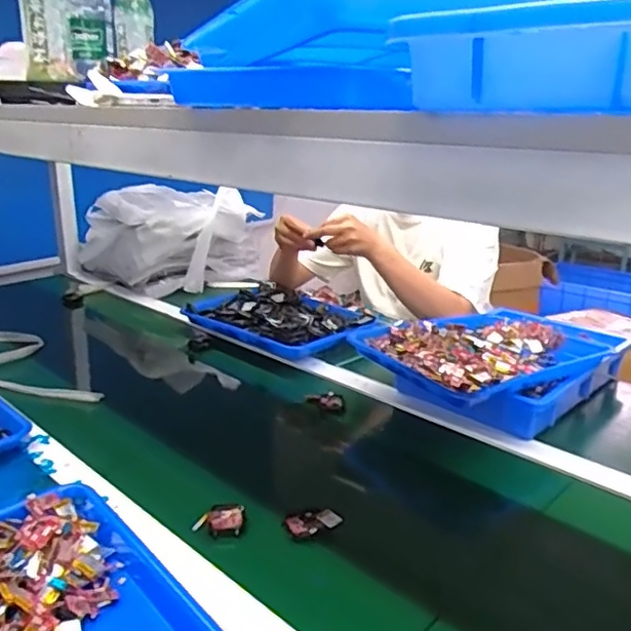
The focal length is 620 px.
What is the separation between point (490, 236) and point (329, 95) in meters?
0.87

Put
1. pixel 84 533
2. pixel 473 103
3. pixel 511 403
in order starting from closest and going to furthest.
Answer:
1. pixel 473 103
2. pixel 84 533
3. pixel 511 403

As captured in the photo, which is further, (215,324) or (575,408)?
(215,324)

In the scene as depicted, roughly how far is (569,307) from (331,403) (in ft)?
6.88

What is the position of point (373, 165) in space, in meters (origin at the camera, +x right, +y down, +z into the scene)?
(0.034, -0.088, 0.359)

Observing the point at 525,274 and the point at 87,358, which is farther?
the point at 525,274

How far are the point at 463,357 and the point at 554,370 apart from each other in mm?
122

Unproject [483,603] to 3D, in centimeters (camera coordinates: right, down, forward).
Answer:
(22.4, 38.4, 83.7)

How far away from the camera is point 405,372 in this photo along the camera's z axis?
2.657 ft

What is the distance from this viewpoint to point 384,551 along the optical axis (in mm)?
932

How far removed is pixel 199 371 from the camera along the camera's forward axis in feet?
4.71

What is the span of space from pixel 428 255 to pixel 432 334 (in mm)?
383

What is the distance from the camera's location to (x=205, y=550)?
631mm

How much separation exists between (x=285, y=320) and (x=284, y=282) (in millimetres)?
216

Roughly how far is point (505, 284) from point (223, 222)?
1653 millimetres

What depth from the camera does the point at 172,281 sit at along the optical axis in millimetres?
1422

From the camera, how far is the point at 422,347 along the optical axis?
0.88 meters

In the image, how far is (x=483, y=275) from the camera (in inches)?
47.73

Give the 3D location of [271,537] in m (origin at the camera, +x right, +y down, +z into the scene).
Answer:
(-0.045, 0.227, 0.638)

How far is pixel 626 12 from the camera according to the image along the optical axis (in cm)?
24.2

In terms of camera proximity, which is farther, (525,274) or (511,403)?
(525,274)

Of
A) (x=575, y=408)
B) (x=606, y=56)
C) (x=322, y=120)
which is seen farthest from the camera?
(x=575, y=408)

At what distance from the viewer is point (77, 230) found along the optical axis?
1492mm
